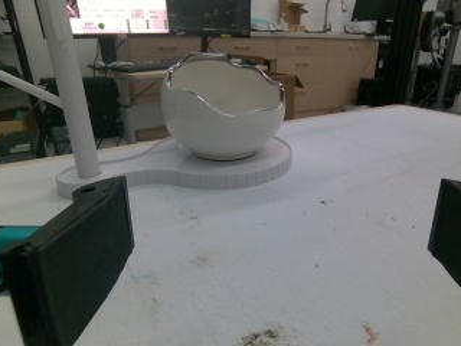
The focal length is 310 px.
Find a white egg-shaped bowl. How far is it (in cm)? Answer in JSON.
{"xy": [222, 100], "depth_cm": 38.2}
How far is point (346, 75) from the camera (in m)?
3.30
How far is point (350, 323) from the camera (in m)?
0.16
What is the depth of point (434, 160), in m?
0.38
